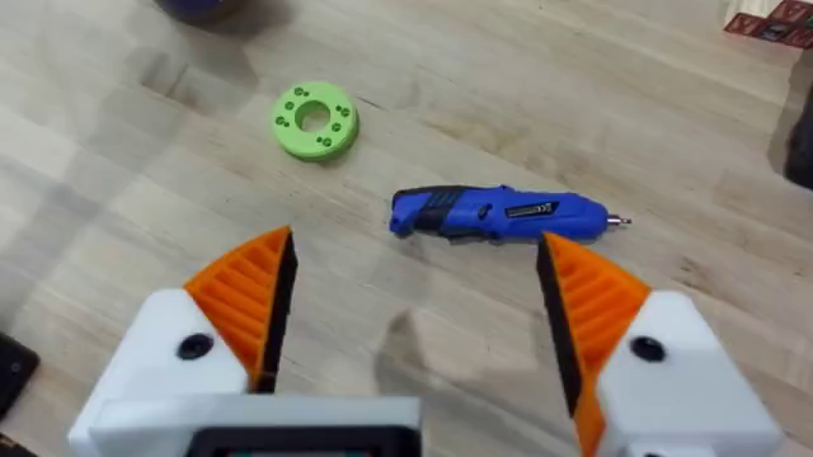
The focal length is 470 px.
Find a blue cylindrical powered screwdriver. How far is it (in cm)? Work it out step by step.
Pixel: (498, 213)
Edges: (393, 213), (610, 213)
Apparent size = 610 - 393 = 217 px
Real size ≈ 20.1 cm
Depth = focal length · real size / apparent size = 470 · 20.1 / 217 = 43.5 cm
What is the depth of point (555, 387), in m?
0.423
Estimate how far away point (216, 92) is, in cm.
52.3
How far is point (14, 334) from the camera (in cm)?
45.8
